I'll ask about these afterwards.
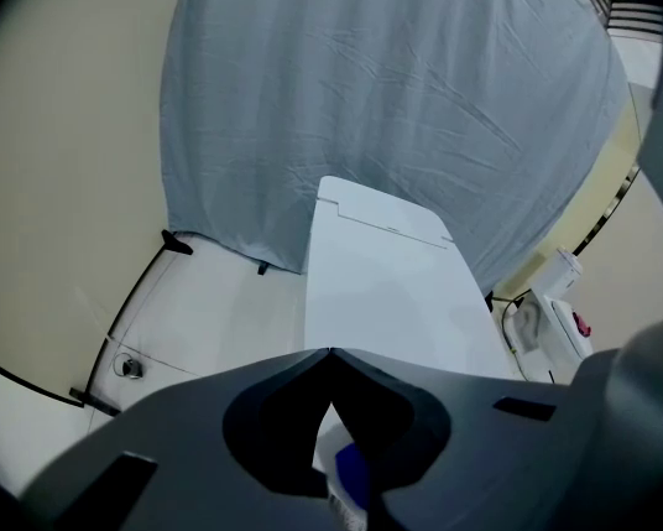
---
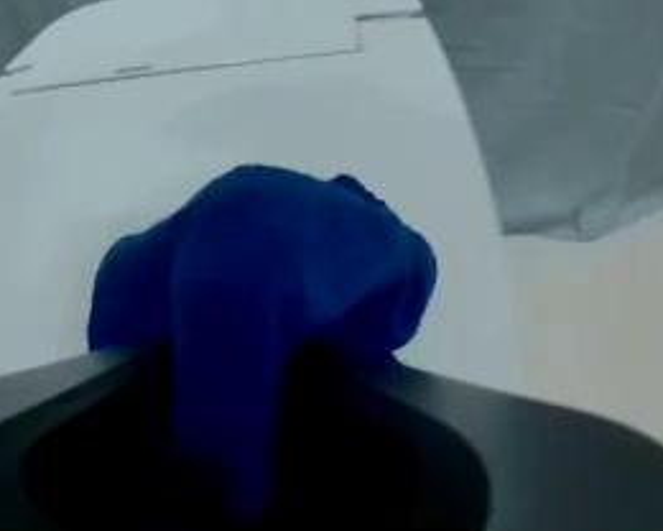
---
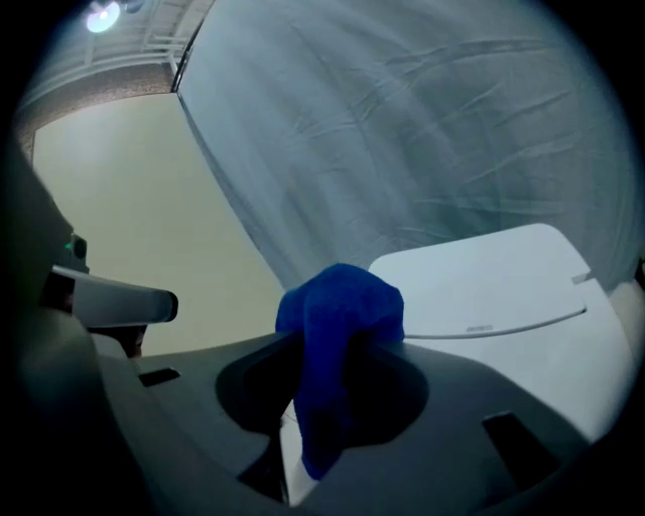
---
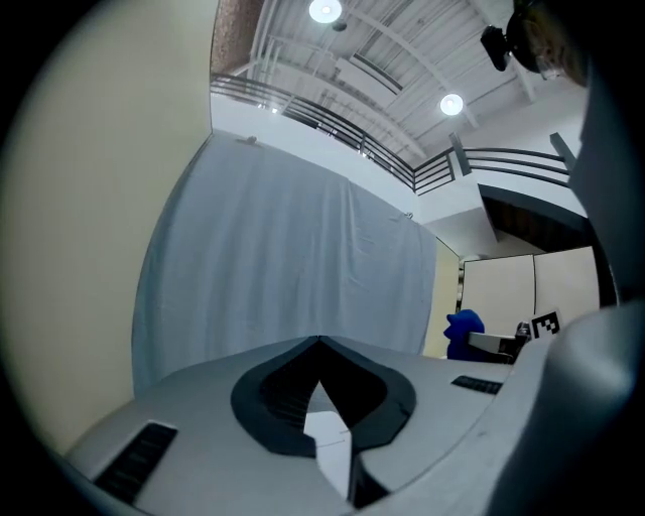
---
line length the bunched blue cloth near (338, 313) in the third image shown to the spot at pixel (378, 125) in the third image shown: 385 mm
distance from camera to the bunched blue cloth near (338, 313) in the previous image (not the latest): 82 mm
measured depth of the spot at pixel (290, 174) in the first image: 555 mm
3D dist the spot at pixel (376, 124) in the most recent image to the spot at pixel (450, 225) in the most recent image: 2411 mm
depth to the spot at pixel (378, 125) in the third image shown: 266 mm
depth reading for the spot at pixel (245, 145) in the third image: 464 mm
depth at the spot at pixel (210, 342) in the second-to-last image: 505 mm
